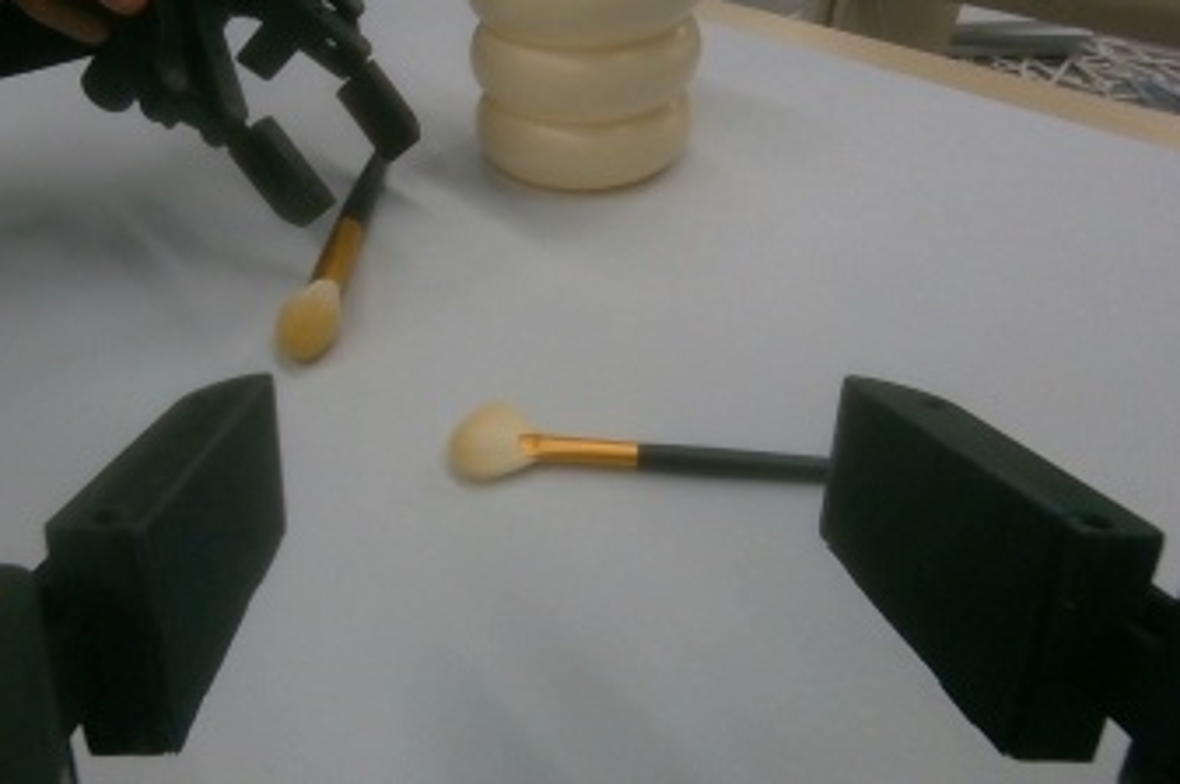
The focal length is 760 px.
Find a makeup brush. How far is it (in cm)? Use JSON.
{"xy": [495, 446], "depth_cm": 22.9}
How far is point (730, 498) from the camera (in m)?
0.22
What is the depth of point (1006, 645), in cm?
7.2
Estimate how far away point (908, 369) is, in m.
0.26
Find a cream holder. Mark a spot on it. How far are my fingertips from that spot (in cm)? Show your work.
Where the fingertips would meet: at (542, 408), depth ≈ 11.2 cm
Cream holder: at (582, 5), depth ≈ 29.0 cm
Ahead = object depth - fingertip depth = 29.0 - 11.2 = 17.8 cm
Right of the fingertips ≈ 3.0 cm
Down from the fingertips ≈ -14.4 cm
Distance = √(ahead² + right² + down²) = √(17.8² + 3.0² + (-14.4)²) = 23.1 cm
